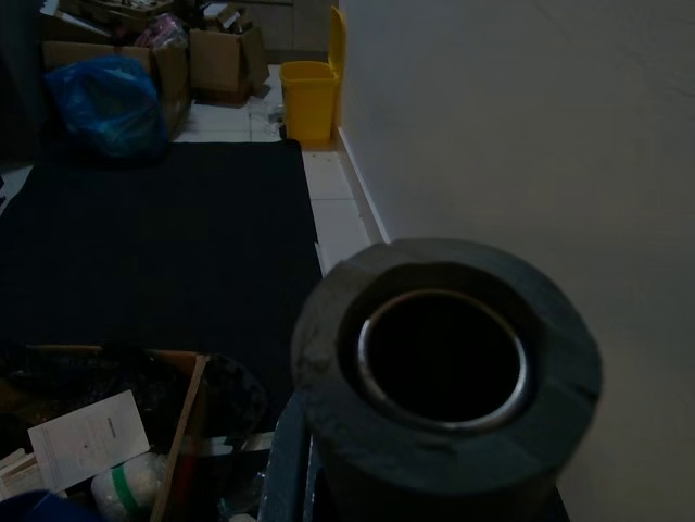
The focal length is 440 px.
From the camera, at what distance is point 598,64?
45.4 cm

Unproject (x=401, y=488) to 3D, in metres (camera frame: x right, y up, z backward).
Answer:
(0.008, -0.036, -0.070)

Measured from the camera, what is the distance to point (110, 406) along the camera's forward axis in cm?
65.0

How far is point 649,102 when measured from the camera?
398 millimetres

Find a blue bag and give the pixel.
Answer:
[108,103]

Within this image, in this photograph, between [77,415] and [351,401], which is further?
[77,415]

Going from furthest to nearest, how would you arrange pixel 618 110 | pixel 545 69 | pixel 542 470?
pixel 545 69 → pixel 618 110 → pixel 542 470

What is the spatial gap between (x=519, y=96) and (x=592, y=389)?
0.601m

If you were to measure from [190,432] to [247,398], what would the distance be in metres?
0.184

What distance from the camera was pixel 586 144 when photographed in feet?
1.560

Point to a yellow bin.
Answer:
(308,101)

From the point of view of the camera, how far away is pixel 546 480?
72 mm

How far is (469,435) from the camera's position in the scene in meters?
0.073

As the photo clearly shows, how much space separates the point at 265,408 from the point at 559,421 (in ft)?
2.754

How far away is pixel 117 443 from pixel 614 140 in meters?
0.737

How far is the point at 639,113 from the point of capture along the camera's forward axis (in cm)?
41.0

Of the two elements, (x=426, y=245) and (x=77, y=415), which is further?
(x=77, y=415)

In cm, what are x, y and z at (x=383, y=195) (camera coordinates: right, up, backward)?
(10.0, 17.7, -122.6)

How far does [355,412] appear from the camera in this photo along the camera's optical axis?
74 millimetres
